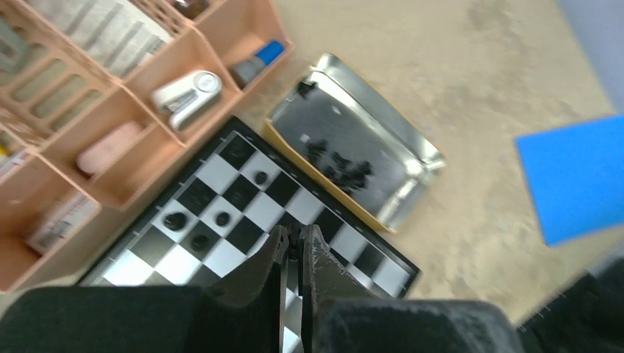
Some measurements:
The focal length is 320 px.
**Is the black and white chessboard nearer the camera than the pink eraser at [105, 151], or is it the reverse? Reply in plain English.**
The pink eraser is nearer.

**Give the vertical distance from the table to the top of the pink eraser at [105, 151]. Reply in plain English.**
Its top is 2.1 inches up.

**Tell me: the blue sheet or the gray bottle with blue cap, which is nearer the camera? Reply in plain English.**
The gray bottle with blue cap is closer to the camera.

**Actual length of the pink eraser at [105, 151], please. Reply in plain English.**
close to 2.5 inches

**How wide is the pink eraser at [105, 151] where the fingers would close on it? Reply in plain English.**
That'd be about 0.9 inches.

